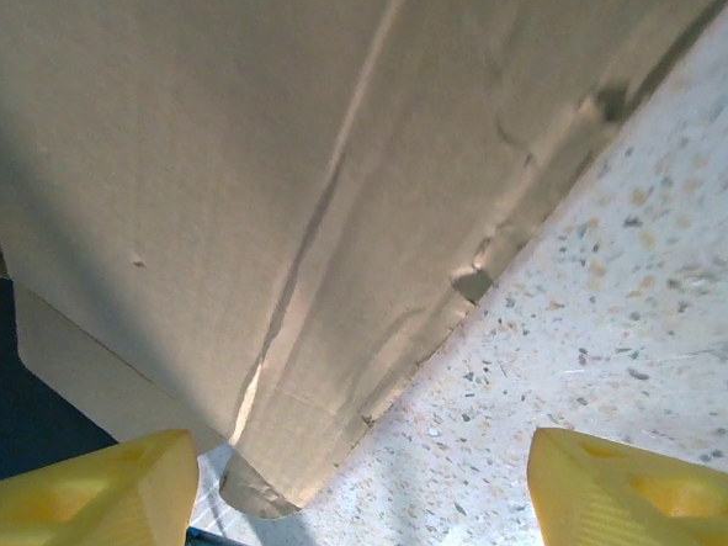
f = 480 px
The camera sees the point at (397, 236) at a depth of 0.13 m.
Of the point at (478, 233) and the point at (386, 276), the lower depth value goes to the point at (478, 233).
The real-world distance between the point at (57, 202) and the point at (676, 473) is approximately 0.23 m.
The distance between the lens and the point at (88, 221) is 0.20 m.
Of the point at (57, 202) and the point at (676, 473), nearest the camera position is the point at (676, 473).
